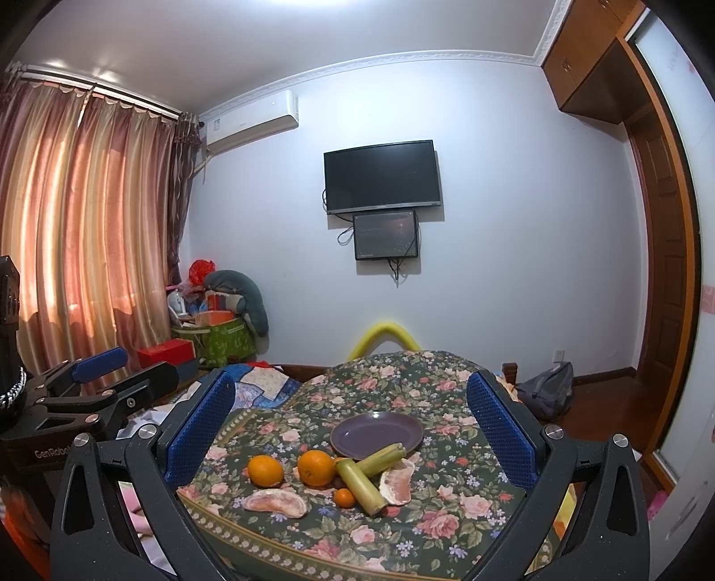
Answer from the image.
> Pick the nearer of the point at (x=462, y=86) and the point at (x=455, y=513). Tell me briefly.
The point at (x=455, y=513), by the look of it.
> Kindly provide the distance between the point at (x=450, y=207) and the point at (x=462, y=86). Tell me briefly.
Around 96 cm, point to point.
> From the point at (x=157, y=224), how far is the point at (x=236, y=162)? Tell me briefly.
Approximately 80 cm.
